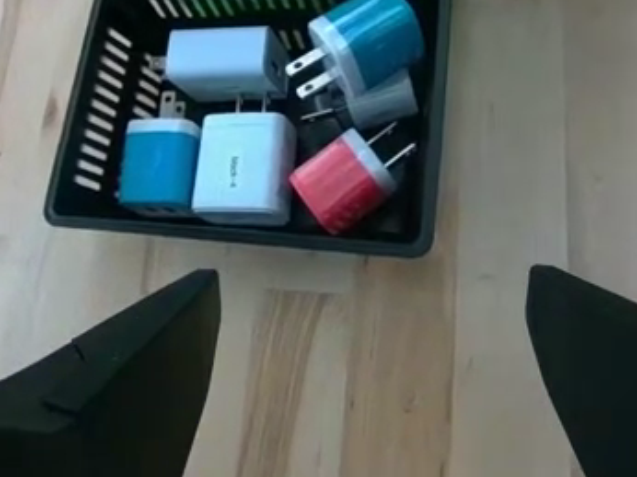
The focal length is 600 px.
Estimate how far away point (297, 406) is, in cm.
24.9
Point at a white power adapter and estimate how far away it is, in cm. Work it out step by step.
Position in the image: (225, 63)
Edge pixels: (219, 27), (223, 99)
Apparent size = sqrt((223 - 219)^2 + (99 - 27)^2) = 72 px
Physical size: about 3.2 cm
Depth = focal length * physical size / apparent size = 600 * 3.2 / 72 = 26.7 cm
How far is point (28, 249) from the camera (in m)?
0.30
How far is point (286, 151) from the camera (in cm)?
25.2
